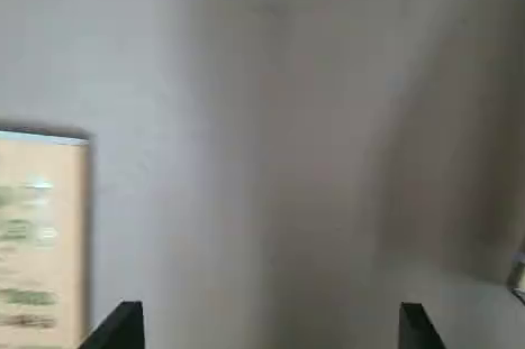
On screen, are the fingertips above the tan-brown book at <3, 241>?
no
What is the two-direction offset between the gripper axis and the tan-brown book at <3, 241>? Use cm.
left: 25.3 centimeters, down: 4.2 centimeters
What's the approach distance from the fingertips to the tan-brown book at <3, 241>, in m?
0.216 meters
